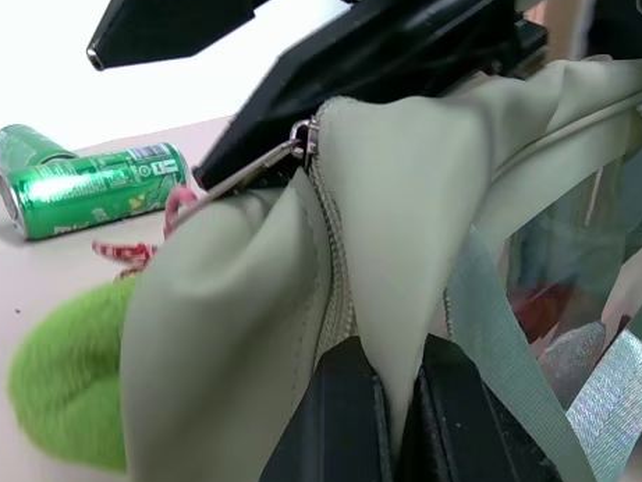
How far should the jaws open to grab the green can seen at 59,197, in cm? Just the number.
5.4
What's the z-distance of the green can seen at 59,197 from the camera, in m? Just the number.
0.413
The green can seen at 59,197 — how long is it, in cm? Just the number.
14.2
